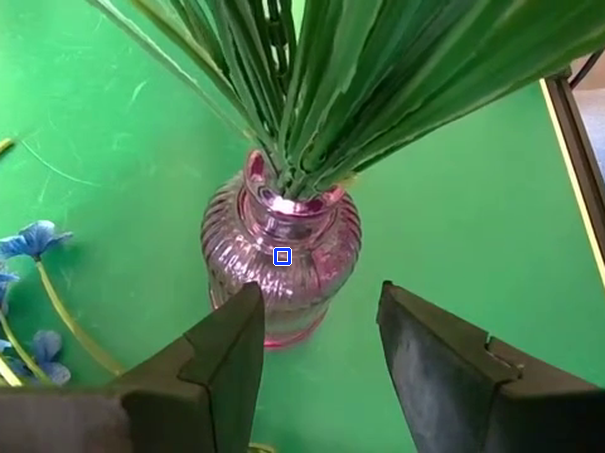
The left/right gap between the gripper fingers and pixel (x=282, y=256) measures 1.2cm left.
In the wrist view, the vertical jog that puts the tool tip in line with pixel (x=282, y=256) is 0.1cm up.
